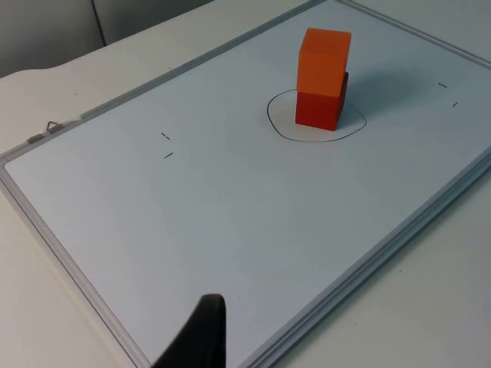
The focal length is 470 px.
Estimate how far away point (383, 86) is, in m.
0.619
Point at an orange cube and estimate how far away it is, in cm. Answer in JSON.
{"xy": [323, 59], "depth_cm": 49.0}
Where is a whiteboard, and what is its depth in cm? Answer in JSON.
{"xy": [174, 197], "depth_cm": 50.3}
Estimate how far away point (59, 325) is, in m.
0.416
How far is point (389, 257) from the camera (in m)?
0.448
